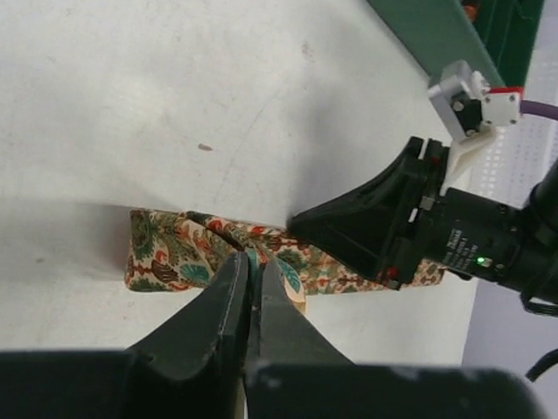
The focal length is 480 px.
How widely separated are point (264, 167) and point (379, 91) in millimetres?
179

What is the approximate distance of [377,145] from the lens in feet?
1.619

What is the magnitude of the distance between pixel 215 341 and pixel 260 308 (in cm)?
1.9

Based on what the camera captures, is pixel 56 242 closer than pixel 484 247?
Yes

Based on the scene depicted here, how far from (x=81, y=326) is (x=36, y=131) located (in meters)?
0.110

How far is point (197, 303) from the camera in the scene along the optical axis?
0.336 ft

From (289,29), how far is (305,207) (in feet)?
0.472

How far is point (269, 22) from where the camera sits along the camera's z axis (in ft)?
1.118

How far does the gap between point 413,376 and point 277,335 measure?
55 millimetres

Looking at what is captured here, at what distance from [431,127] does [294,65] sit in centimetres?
28.4

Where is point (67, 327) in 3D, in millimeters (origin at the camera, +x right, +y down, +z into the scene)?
(-116, 65, 258)

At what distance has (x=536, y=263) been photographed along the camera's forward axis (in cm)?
31.3

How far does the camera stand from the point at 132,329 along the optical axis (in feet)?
0.959

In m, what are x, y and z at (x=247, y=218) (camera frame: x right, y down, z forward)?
(-0.024, 0.006, 0.359)

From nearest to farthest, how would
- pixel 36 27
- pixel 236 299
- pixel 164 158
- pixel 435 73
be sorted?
1. pixel 236 299
2. pixel 36 27
3. pixel 164 158
4. pixel 435 73

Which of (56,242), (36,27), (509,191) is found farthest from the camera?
(509,191)

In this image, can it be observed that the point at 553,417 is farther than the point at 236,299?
Yes

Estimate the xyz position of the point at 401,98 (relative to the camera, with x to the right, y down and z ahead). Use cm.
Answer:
(13.0, -11.9, 51.7)

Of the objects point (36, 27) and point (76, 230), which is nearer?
point (36, 27)

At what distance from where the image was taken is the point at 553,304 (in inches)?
12.98

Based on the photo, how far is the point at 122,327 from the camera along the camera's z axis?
287 mm

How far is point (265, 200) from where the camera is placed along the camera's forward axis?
1.216 feet

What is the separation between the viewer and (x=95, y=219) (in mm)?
262
